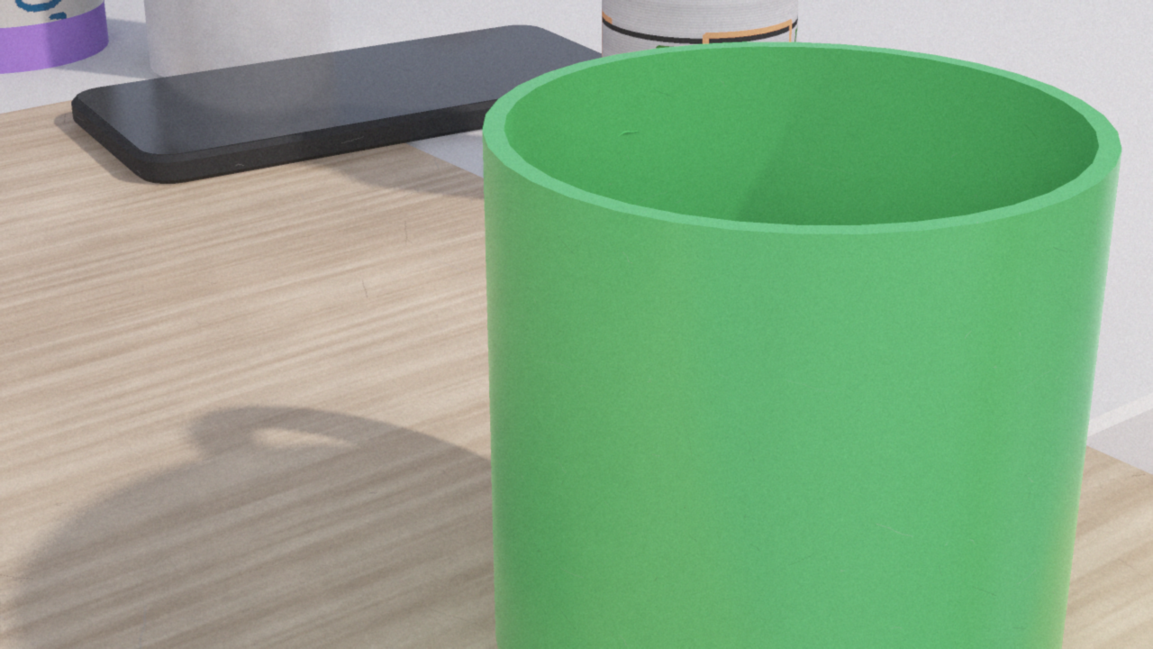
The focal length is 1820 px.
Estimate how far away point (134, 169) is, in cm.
49.1
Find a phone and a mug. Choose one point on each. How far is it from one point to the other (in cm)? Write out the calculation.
Phone: at (316, 103), depth ~ 52.9 cm
Mug: at (790, 354), depth ~ 22.3 cm
Difference in the image plane ~ 12.2 cm
Depth difference = 52.9 - 22.3 = 30.6 cm
Distance = sqrt(difference in the image plane**2 + depth difference**2) = sqrt(12.2**2 + 30.6**2) = 32.9 cm
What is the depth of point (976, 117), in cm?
28.5
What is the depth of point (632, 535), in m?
0.24
